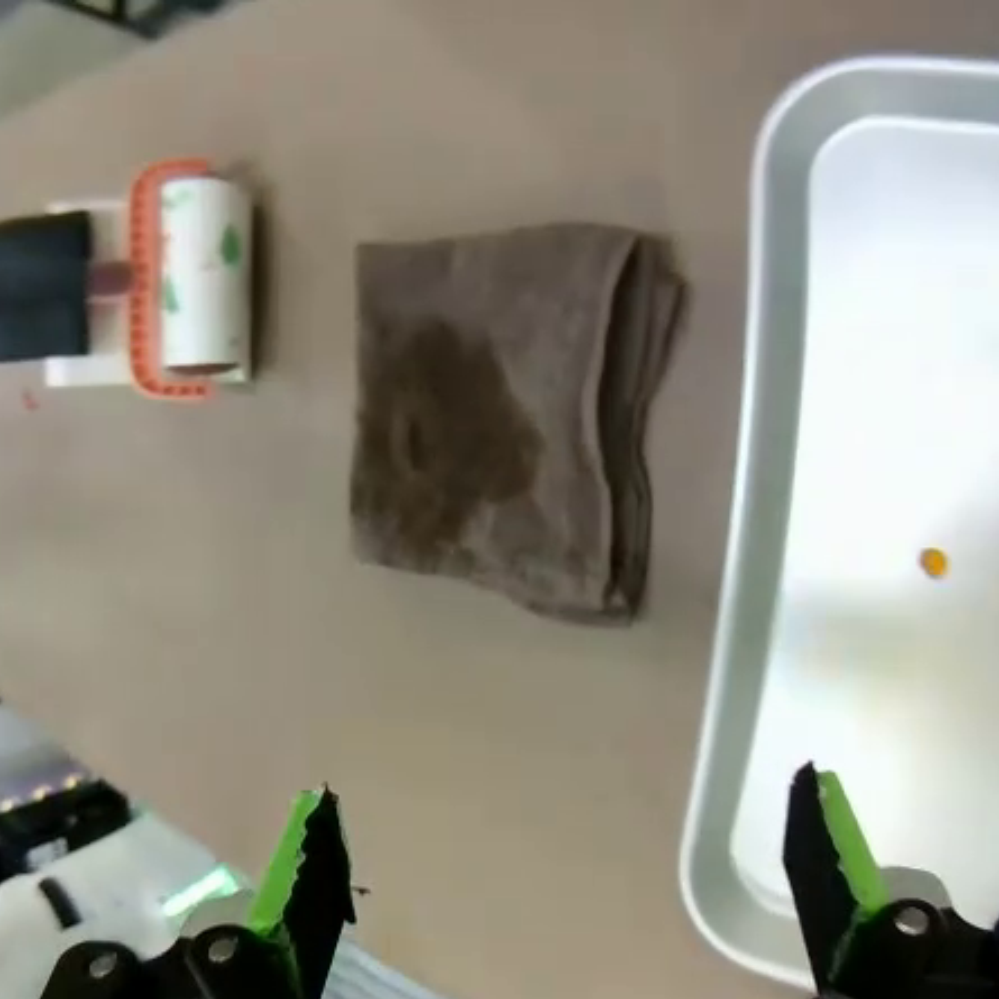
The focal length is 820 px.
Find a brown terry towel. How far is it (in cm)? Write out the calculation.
Position in the image: (510, 346)
Edge pixels: (480, 585), (525, 230)
Size in pixels = √((525 − 480)² + (585 − 230)²) = 358 px
Real size ≈ 15.1 cm
Distance = focal length × real size ÷ size in pixels = 820 × 15.1 ÷ 358 = 34.6 cm
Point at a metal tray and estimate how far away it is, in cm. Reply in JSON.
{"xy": [939, 391], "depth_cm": 24.3}
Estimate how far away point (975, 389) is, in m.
0.234
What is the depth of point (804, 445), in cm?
27.8
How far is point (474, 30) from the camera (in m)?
0.330
